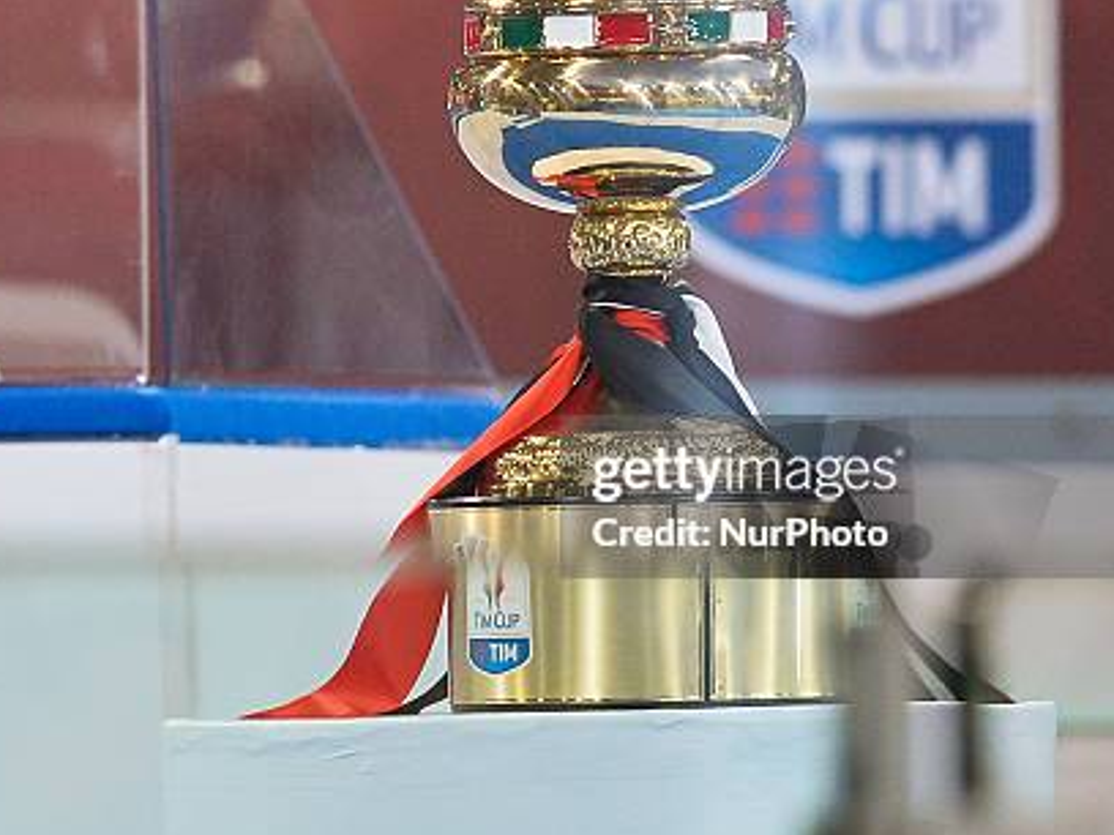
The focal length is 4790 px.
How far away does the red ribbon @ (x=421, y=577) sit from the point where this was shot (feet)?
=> 6.7 feet
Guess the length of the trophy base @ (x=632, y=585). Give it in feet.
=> 0.6 feet
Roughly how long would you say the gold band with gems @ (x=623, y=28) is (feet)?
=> 0.5 feet
